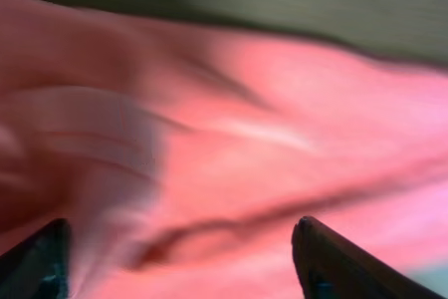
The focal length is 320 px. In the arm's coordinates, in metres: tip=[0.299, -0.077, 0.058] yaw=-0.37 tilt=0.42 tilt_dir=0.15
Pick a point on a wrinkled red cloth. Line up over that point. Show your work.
Wrinkled red cloth: at (312, 111)
Spot straight below the gripper: (131, 157)
Offset right in the image ≈ 0.109 m
Offset up in the image ≈ 0.014 m
Image right, in the arm's axes = (cos(yaw), sin(yaw)) = (cos(-0.37), sin(-0.37)) = (0.932, -0.362)
Image up, in the arm's axes = (-sin(yaw), cos(yaw)) = (0.362, 0.932)
Move = offset right × image right + offset up × image up = 0.109 × (0.932, -0.362) + 0.014 × (0.362, 0.932) = (0.107, -0.026) m
Goal = tip + move = (0.299, -0.077) + (0.107, -0.026) = (0.406, -0.103) m
Distance to move = √(0.107² + (-0.026)²) = 0.110 m
Lined up to begin with (within 0.02 m)? 0.110 ≥ 0.02, so no
